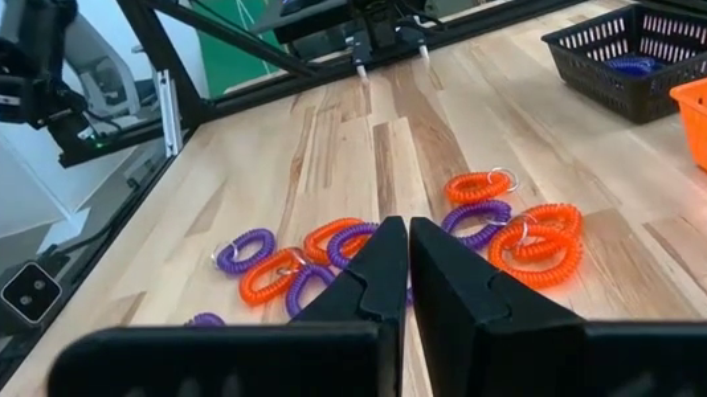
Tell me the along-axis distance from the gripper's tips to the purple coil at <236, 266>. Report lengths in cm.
The forward offset of the purple coil at <236, 266> from the gripper's fingertips along the gripper's pointing direction is 21.5 cm.
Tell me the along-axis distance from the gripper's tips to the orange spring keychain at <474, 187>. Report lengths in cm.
The forward offset of the orange spring keychain at <474, 187> from the gripper's fingertips along the gripper's pointing direction is 23.5 cm.
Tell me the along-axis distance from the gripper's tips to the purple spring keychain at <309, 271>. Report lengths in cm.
The forward offset of the purple spring keychain at <309, 271> from the gripper's fingertips along the gripper's pointing direction is 18.3 cm.
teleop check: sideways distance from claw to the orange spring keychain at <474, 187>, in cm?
The side-to-side move that centers the gripper on the orange spring keychain at <474, 187> is 7.8 cm to the right.
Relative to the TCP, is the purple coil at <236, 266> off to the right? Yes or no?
no
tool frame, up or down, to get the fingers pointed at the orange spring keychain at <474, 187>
In the tool frame, pointing straight at the orange spring keychain at <474, 187> requires the gripper to move down.
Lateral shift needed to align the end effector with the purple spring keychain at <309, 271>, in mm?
The lateral move that lines the hand up with the purple spring keychain at <309, 271> is 57 mm to the left.
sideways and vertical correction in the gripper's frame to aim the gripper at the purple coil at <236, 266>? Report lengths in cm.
To center the purple coil at <236, 266> on the tool axis, the gripper moves 12.4 cm to the left and 15.8 cm down.
